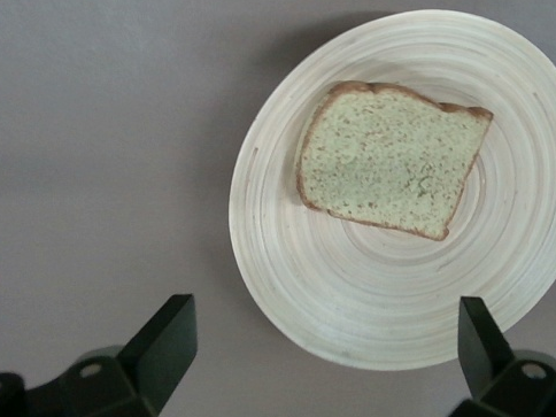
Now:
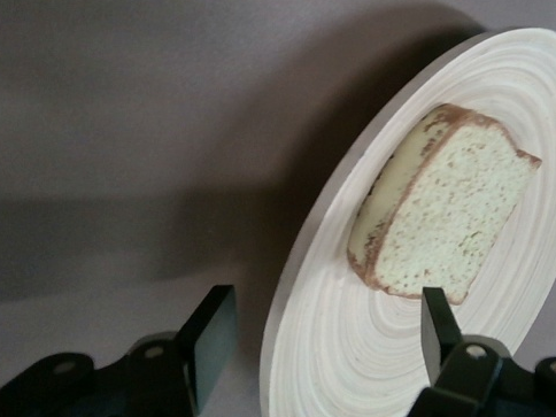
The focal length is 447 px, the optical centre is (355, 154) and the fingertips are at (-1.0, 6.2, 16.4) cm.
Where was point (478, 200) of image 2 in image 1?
[405, 149]
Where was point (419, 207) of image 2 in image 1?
[328, 152]
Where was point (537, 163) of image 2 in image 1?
[484, 116]
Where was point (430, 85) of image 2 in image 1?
[306, 70]
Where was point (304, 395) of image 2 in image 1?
[283, 278]
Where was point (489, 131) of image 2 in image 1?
[383, 95]
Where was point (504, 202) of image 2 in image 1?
[453, 151]
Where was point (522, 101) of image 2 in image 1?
[453, 67]
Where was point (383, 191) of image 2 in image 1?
[298, 143]
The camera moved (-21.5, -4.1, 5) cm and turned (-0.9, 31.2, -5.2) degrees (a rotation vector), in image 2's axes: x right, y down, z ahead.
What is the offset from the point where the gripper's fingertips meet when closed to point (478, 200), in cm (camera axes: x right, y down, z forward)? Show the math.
In image 1: (405, 149)
Lens distortion: small
Corrected for the turn = (405, 149) rotated by (0.9, -31.2, 5.2) degrees = (149, 134)
Shift in x = 149 - 478 = -329 px
Pixels from centre = 149 - 355 = -206 px
Depth = (focal length * move right - pixels from centre * move ahead) / shift = (447 * (-21.5) - (-206) * 5) / (-329) = (-9610.5 - (-1030)) / (-329) = -8580.5 / (-329) = 26.1 cm
Right of the camera = (x - centre x) * depth / focal length = (478 - 355) * 26.1 / 447 = 7.2 cm
Down from the camera = (y - centre y) * depth / focal length = (200 - 154) * 26.1 / 447 = 2.7 cm
Offset = (right, down, depth) - fingertips = (7.2, 2.7, 26.1) - (-1.0, 6.2, 16.4) = (8.2, -3.5, 9.7) cm
Would closing now pinch that exact spot? no
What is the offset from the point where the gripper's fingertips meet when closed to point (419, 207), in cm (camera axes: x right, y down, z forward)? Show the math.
In image 1: (328, 152)
Lens distortion: small
Corrected for the turn = (328, 152) rotated by (0.9, -31.2, 5.2) degrees = (47, 128)
Shift in x = 47 - 419 = -372 px
Pixels from centre = 47 - 355 = -308 px
Depth = (focal length * move right - pixels from centre * move ahead) / shift = (447 * (-21.5) - (-308) * 5) / (-372) = (-9610.5 - (-1540)) / (-372) = -8070.5 / (-372) = 21.7 cm
Right of the camera = (x - centre x) * depth / focal length = (419 - 355) * 21.7 / 447 = 3.1 cm
Down from the camera = (y - centre y) * depth / focal length = (207 - 154) * 21.7 / 447 = 2.6 cm
Offset = (right, down, depth) - fingertips = (3.1, 2.6, 21.7) - (-1.0, 6.2, 16.4) = (4.1, -3.6, 5.3) cm
Would closing now pinch that exact spot? no
